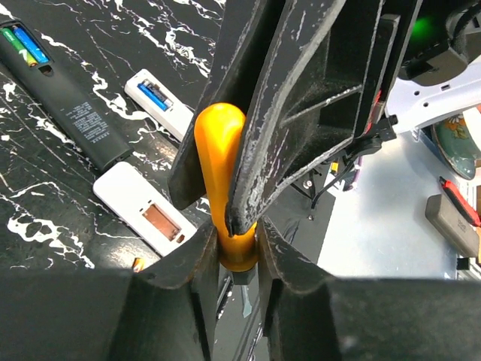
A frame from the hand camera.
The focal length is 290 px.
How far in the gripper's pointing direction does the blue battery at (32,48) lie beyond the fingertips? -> 22.6 cm or so.
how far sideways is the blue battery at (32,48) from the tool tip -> Something like 22.2 cm left.
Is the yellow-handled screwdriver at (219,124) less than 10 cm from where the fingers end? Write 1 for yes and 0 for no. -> 1
